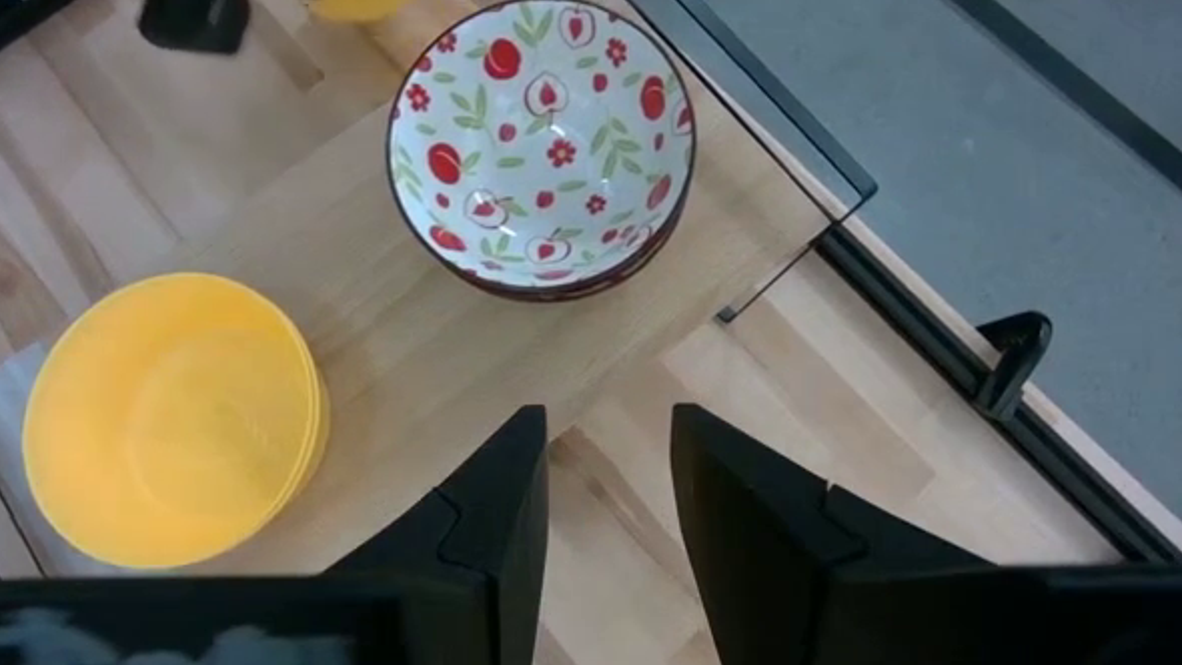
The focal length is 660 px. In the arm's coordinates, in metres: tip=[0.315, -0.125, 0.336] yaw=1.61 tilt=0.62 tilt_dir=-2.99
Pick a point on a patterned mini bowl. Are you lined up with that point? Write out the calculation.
Patterned mini bowl: pixel (539, 131)
Where the gripper would land, going straight down: (616, 486)
Error right in the image ≈ -0.033 m
Error up in the image ≈ 0.153 m
Image right, in the arm's axes = (cos(yaw), sin(yaw)) = (cos(1.61), sin(1.61)) = (-0.039, 0.999)
Image up, in the arm's axes = (-sin(yaw), cos(yaw)) = (-0.999, -0.039)
Move = error right × image right + error up × image up = -0.033 × (-0.039, 0.999) + 0.153 × (-0.999, -0.039) = (-0.152, -0.039) m
New position = tip + move = (0.315, -0.125) + (-0.152, -0.039) = (0.163, -0.164) m
Distance to move = √((-0.152)² + (-0.039)²) = 0.157 m
Lined up (within 0.02 m)? 0.157 ≥ 0.02, so no
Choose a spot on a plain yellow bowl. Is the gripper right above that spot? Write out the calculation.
Plain yellow bowl: pixel (175, 431)
Where the gripper would land, going straight down: (616, 486)
Error right in the image ≈ -0.200 m
Error up in the image ≈ 0.020 m
Image right, in the arm's axes = (cos(yaw), sin(yaw)) = (cos(1.61), sin(1.61)) = (-0.039, 0.999)
Image up, in the arm's axes = (-sin(yaw), cos(yaw)) = (-0.999, -0.039)
Move = error right × image right + error up × image up = -0.200 × (-0.039, 0.999) + 0.020 × (-0.999, -0.039) = (-0.012, -0.201) m
New position = tip + move = (0.315, -0.125) + (-0.012, -0.201) = (0.303, -0.326) m
Distance to move = √((-0.012)² + (-0.201)²) = 0.201 m
Lined up (within 0.02 m)? 0.201 ≥ 0.02, so no
